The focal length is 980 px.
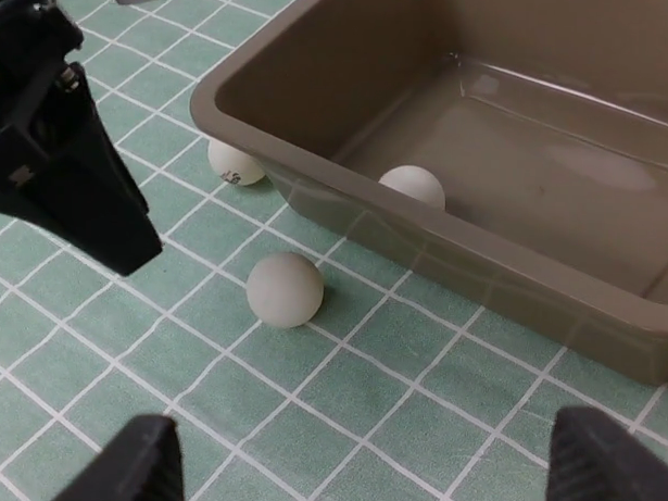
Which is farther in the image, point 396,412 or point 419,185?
point 419,185

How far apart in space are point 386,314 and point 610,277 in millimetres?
117

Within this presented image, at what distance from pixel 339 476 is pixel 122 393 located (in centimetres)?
13.0

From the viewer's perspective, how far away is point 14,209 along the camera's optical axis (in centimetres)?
37.6

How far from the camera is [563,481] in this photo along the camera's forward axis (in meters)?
0.111

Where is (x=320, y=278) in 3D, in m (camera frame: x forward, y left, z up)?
(0.518, 0.007, -0.015)

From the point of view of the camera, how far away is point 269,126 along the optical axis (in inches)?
22.40

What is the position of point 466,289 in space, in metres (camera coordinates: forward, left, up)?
(0.503, -0.068, -0.020)

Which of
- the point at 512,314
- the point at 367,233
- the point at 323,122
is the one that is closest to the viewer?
the point at 512,314

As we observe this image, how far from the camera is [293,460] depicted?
0.470 meters

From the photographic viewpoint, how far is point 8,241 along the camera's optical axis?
615mm

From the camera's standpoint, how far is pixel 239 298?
0.549 m

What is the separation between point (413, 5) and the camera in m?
0.627

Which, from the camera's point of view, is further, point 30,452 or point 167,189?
point 167,189

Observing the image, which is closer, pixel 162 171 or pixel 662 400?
pixel 662 400

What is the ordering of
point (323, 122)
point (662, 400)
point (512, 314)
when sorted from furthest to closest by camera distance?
point (323, 122) > point (512, 314) > point (662, 400)

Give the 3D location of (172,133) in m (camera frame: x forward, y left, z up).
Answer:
(0.660, 0.109, 0.079)

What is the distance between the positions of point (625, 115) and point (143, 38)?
366 mm

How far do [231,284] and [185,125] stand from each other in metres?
0.155

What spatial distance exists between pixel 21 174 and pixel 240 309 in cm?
20.4

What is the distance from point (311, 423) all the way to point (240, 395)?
0.141ft

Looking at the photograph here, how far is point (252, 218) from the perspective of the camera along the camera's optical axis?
590 mm

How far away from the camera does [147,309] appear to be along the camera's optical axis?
55.5 cm
